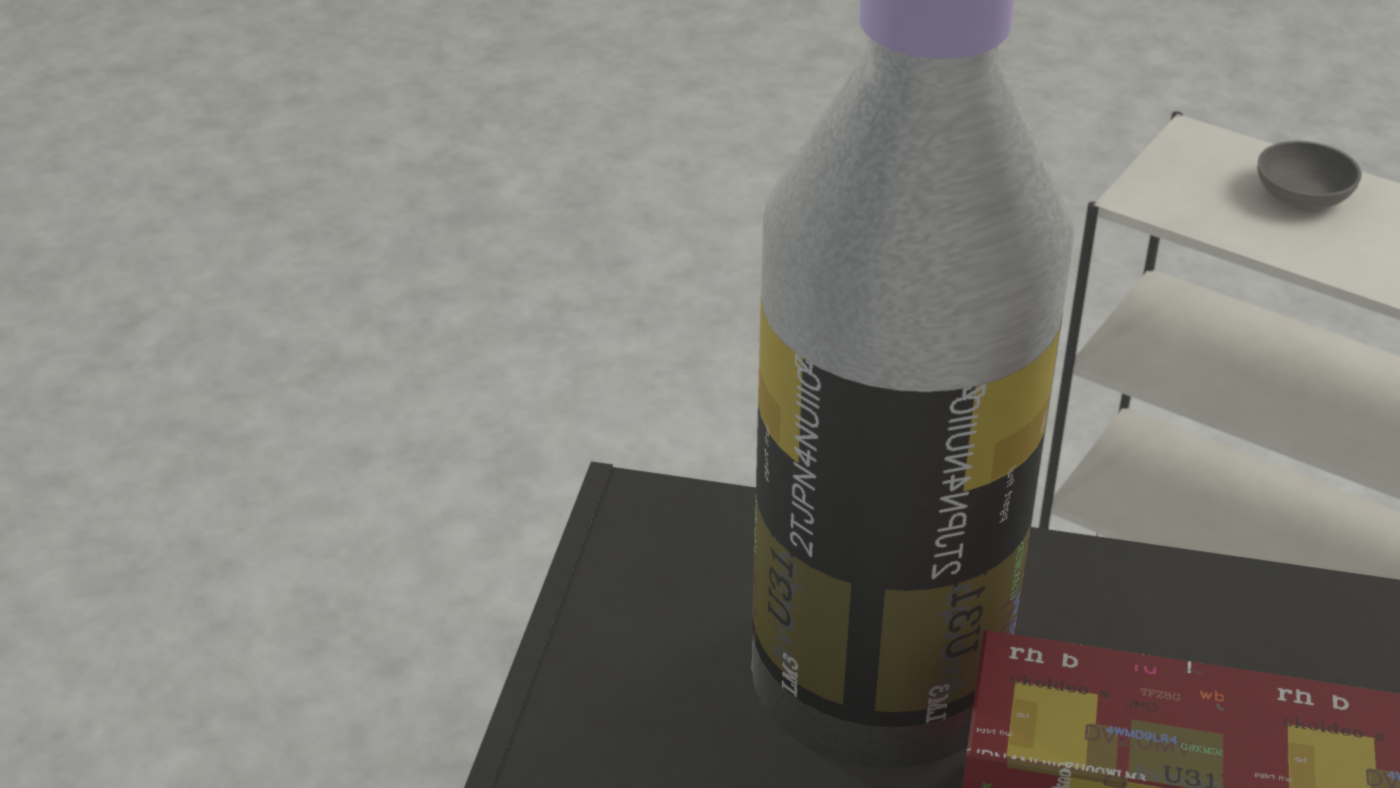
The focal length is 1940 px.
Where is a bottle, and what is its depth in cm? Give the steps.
Position in the image: (902, 388)
Opposite edges: (759, 377), (1051, 387)
Size in the image = √((1051 - 759)² + (387 - 377)²) = 292 px
Actual size ≈ 6.3 cm
Distance from the camera = focal length × actual size / size in the image = 1940 × 6.3 / 292 = 41.9 cm
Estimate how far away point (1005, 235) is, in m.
0.388
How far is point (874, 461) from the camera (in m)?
0.414
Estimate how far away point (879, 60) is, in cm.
38.1
